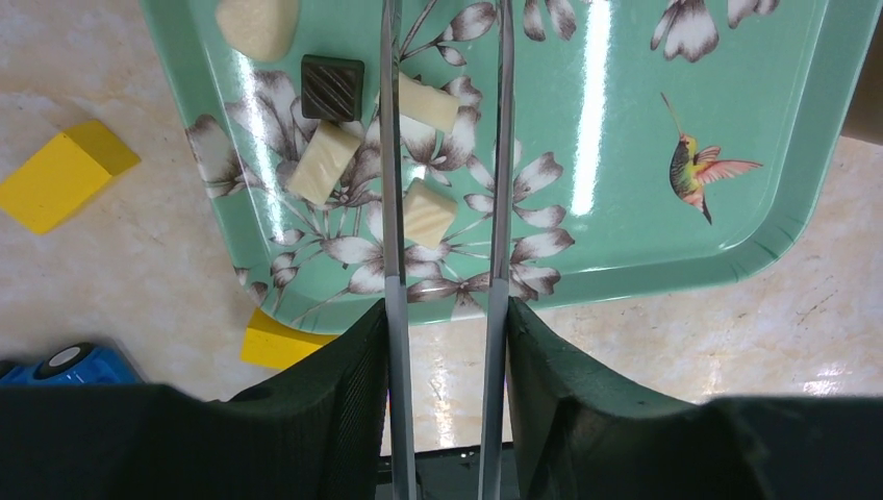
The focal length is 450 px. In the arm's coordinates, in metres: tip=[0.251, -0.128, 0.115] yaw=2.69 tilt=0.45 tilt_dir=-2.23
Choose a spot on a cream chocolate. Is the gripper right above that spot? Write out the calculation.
Cream chocolate: pixel (428, 211)
Going straight down, the gripper lands at: (432, 220)
Gap right in the image: about -0.002 m
Gap up in the image: about 0.004 m
Image right, in the arm's axes = (cos(yaw), sin(yaw)) = (cos(2.69), sin(2.69)) = (-0.900, 0.436)
Image up, in the arm's axes = (-sin(yaw), cos(yaw)) = (-0.436, -0.900)
Move = gap right * image right + gap up * image up = -0.002 * (-0.900, 0.436) + 0.004 * (-0.436, -0.900) = (0.000, -0.004) m
Target = tip + move = (0.251, -0.128) + (0.000, -0.004) = (0.251, -0.132) m
Distance to move = sqrt(0.000^2 + (-0.004)^2) = 0.004 m
Lined up (within 0.02 m)? 0.004 < 0.02, so yes
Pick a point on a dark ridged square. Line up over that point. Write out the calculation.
Dark ridged square: pixel (332, 86)
Going straight down, the gripper lands at: (432, 220)
Gap right in the image: about -0.042 m
Gap up in the image: about 0.063 m
Image right, in the arm's axes = (cos(yaw), sin(yaw)) = (cos(2.69), sin(2.69)) = (-0.900, 0.436)
Image up, in the arm's axes = (-sin(yaw), cos(yaw)) = (-0.436, -0.900)
Move = gap right * image right + gap up * image up = -0.042 * (-0.900, 0.436) + 0.063 * (-0.436, -0.900) = (0.010, -0.075) m
Target = tip + move = (0.251, -0.128) + (0.010, -0.075) = (0.261, -0.203) m
Distance to move = sqrt(0.010^2 + (-0.075)^2) = 0.076 m
Lined up before the move (within 0.02 m)? 0.076 >= 0.02, so no
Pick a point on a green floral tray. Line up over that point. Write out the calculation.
Green floral tray: pixel (646, 156)
Going straight down, the gripper lands at: (432, 220)
Gap right in the image: about 0.112 m
Gap up in the image: about 0.028 m
Image right, in the arm's axes = (cos(yaw), sin(yaw)) = (cos(2.69), sin(2.69)) = (-0.900, 0.436)
Image up, in the arm's axes = (-sin(yaw), cos(yaw)) = (-0.436, -0.900)
Move = gap right * image right + gap up * image up = 0.112 * (-0.900, 0.436) + 0.028 * (-0.436, -0.900) = (-0.113, 0.024) m
Target = tip + move = (0.251, -0.128) + (-0.113, 0.024) = (0.138, -0.104) m
Distance to move = sqrt((-0.113)^2 + 0.024^2) = 0.116 m
Lined up before the move (within 0.02 m)? 0.116 >= 0.02, so no
